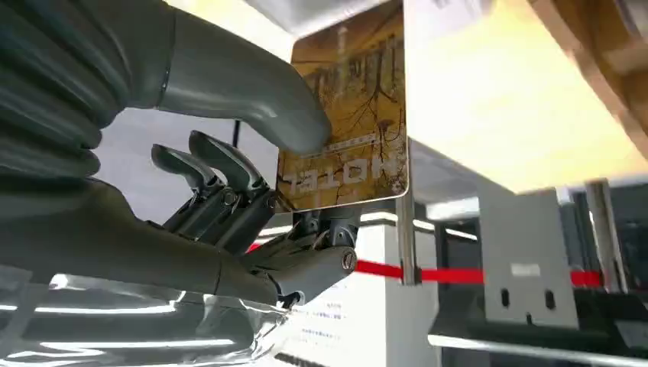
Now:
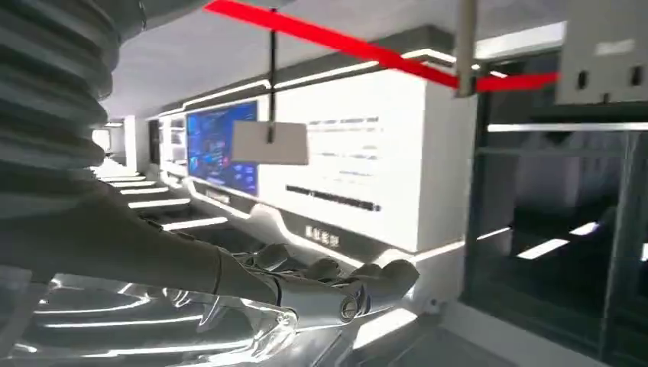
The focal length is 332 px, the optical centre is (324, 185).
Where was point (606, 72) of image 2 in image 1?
[524, 293]
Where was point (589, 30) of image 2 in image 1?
[502, 252]
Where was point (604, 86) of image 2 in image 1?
[525, 307]
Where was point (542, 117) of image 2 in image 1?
[477, 332]
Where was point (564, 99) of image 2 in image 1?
[492, 316]
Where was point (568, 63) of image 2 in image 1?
[490, 279]
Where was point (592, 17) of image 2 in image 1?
[502, 240]
